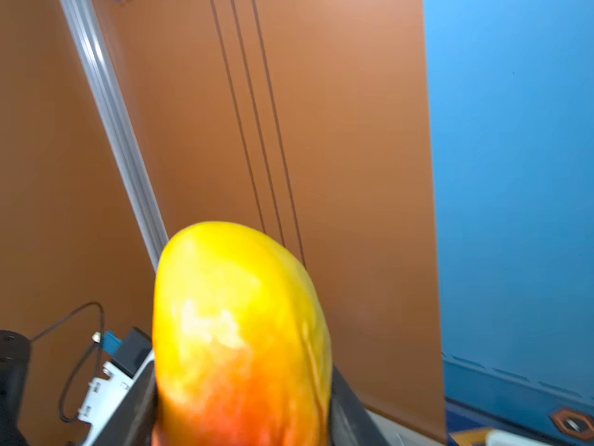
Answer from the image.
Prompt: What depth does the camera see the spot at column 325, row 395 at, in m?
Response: I'd say 0.076 meters.

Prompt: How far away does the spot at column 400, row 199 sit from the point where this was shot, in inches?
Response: Maybe 17.5 inches.

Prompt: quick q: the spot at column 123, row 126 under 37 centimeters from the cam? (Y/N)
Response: N

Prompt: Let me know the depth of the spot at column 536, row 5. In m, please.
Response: 0.306 meters from the camera.

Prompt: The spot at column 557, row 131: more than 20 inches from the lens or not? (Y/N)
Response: N

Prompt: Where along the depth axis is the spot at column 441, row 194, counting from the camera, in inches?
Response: Roughly 16.6 inches from the viewpoint.

